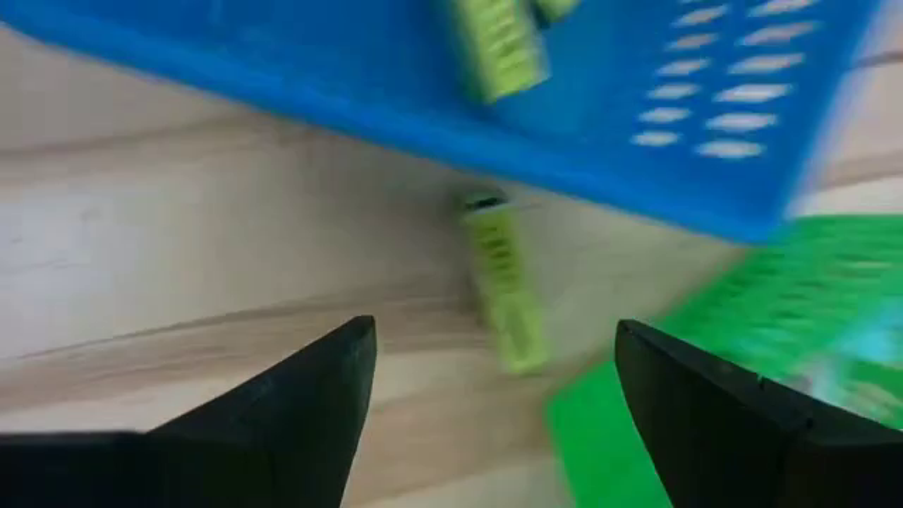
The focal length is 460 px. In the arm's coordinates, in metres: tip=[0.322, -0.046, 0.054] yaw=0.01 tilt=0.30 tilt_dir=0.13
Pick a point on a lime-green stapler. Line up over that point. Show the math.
Lime-green stapler: at (502, 282)
Where the gripper would land: (436, 266)
Error right in the picture ≈ 0.020 m
Error up in the picture ≈ -0.004 m
Picture right, in the arm's axes = (cos(yaw), sin(yaw)) = (cos(0.01), sin(0.01)) = (1.000, 0.010)
Picture up, in the arm's axes = (-sin(yaw), cos(yaw)) = (-0.010, 1.000)
Move = error right · picture right + error up · picture up = 0.020 · (1.000, 0.010) + (-0.004) · (-0.010, 1.000) = (0.020, -0.004) m
Target = tip + move = (0.322, -0.046) + (0.020, -0.004) = (0.342, -0.050) m
Length of the move = √(0.020² + (-0.004)²) = 0.02040 m
Lined up before the move (within 0.02 m)? 0.02040 ≥ 0.02, so no
